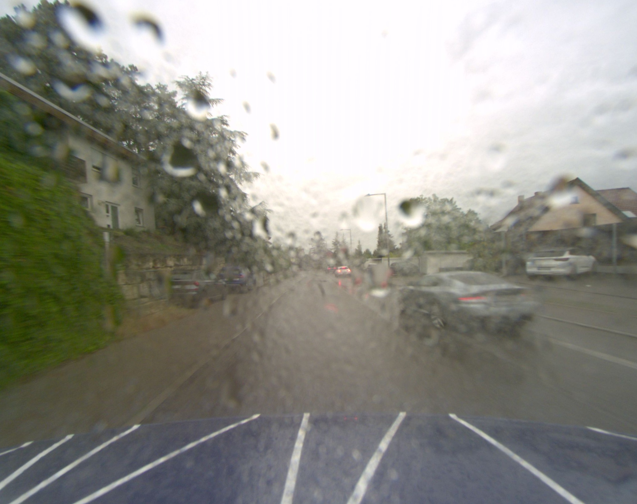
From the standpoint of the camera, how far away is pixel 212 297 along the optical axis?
11813 millimetres

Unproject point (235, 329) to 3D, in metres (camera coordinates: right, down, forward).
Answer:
(-2.27, 2.11, 7.47)

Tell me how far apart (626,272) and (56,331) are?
22.9 metres

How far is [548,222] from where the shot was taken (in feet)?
97.7

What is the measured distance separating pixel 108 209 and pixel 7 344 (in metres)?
16.3

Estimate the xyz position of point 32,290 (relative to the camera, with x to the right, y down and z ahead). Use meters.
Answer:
(-4.64, 0.63, 4.37)

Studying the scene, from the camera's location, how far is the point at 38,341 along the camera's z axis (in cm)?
421

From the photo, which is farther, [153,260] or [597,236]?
[597,236]

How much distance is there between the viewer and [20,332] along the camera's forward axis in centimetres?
405

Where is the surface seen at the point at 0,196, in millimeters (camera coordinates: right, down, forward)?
(-5439, -939, 4679)

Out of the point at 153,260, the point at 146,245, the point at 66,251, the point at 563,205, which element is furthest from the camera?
the point at 563,205

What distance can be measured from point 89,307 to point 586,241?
23672 millimetres

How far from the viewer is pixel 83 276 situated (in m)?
5.77

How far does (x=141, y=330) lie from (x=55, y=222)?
115 inches

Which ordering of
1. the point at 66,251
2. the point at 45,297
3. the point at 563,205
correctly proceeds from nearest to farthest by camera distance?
the point at 45,297, the point at 66,251, the point at 563,205

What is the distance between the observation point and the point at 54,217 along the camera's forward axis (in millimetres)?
5543

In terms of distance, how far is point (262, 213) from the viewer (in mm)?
21722

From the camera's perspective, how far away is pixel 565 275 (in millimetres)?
13865

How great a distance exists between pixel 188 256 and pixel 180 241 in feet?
12.2

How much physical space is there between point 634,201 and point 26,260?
46.2m

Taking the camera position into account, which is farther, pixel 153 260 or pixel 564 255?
pixel 564 255

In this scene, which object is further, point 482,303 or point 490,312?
point 482,303

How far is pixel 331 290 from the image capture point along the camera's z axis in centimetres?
1873
